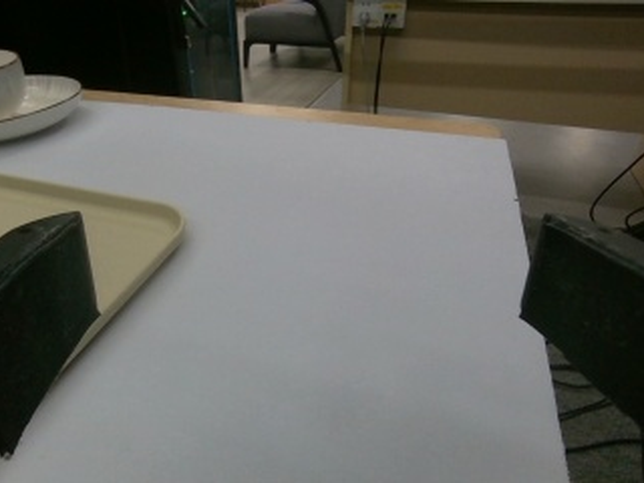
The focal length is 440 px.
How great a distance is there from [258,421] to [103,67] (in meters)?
1.551

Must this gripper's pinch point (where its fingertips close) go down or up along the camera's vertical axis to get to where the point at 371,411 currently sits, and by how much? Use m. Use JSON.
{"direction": "down", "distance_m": 0.065}

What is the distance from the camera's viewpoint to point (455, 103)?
72.81 inches

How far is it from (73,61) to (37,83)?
1.007 meters

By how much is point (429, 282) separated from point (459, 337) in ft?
0.136

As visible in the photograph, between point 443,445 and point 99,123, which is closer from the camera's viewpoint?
point 443,445

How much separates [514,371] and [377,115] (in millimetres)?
404

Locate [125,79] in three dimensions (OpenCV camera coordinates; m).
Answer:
(-0.700, -0.578, 1.500)

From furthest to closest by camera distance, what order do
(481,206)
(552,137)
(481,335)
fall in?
(552,137), (481,206), (481,335)

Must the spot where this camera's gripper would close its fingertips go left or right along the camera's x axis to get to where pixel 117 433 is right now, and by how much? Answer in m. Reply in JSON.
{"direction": "left", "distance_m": 0.083}

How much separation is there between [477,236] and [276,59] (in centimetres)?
366.9

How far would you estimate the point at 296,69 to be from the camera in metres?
3.335

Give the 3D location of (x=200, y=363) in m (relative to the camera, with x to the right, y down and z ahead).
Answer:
(-0.058, 0.058, 0.204)

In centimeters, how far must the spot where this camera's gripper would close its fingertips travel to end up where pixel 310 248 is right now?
16.9

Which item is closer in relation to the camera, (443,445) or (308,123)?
(443,445)

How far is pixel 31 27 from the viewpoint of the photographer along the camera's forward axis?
113.7 centimetres

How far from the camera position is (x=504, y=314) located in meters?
0.234

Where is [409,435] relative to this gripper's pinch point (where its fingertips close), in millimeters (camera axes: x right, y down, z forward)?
(35, 71, 64)

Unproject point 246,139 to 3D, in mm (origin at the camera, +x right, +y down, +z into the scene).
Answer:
(-76, -102, 433)

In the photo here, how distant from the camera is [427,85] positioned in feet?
6.020

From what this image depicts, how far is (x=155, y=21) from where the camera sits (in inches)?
61.63

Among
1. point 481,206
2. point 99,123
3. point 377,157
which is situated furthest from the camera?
point 99,123

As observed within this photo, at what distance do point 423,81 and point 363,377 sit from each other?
1824mm

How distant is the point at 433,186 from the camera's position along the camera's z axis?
0.352 metres

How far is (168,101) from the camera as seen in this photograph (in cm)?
58.7

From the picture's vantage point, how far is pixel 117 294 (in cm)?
22.0
